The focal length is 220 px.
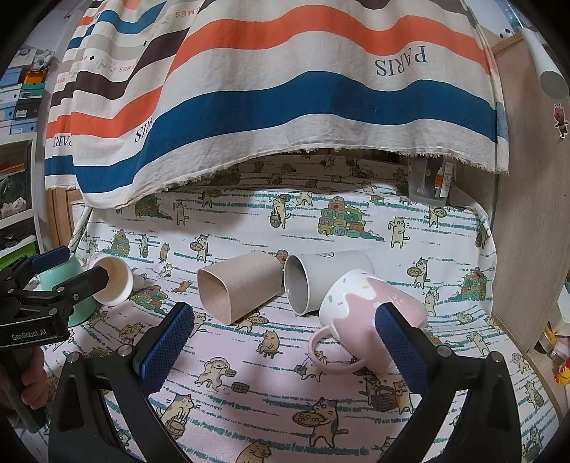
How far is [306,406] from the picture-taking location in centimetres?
14.9

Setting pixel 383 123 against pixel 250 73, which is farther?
pixel 383 123

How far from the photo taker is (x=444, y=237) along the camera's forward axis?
11.92 inches

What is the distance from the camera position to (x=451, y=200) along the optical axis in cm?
32.7

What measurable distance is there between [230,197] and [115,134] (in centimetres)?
34.4

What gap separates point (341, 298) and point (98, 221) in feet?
1.975

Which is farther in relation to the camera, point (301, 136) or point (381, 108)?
point (381, 108)

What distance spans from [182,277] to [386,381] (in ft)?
1.184

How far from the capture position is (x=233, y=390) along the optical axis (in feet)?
0.536

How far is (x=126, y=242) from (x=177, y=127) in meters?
0.333

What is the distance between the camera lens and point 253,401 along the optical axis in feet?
0.500

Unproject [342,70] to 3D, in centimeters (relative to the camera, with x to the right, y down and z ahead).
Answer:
(8.0, -23.5, 22.8)

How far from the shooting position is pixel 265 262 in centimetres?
30.4

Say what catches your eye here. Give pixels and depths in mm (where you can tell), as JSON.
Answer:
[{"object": "beige cup", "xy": [238, 289], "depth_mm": 253}, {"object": "mint cup", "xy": [85, 311]}, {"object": "clear plastic box", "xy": [431, 181]}, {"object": "pink mug", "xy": [367, 310], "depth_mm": 179}]

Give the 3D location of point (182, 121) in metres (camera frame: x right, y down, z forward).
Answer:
(-0.137, -0.160, 0.238)

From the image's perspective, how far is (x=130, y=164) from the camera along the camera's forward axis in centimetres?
32.9

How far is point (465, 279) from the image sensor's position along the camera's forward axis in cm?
30.6

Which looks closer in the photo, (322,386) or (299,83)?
(322,386)
